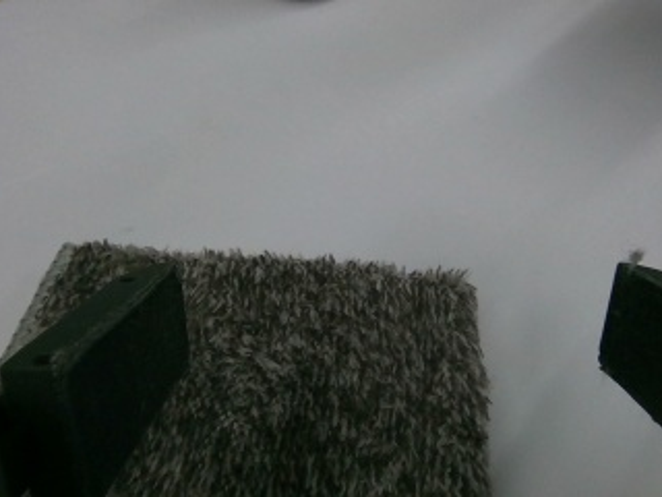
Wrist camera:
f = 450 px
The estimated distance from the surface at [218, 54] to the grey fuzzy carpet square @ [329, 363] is 20 cm.
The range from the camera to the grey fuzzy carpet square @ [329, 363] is 13 cm.
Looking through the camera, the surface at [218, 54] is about 26 cm away.
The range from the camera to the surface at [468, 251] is 16 cm.
